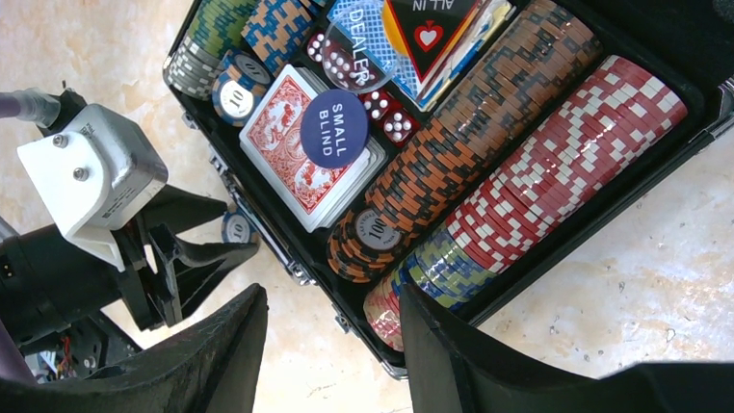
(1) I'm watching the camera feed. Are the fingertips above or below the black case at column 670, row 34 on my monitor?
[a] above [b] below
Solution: b
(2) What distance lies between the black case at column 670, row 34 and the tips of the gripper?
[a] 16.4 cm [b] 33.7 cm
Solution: a
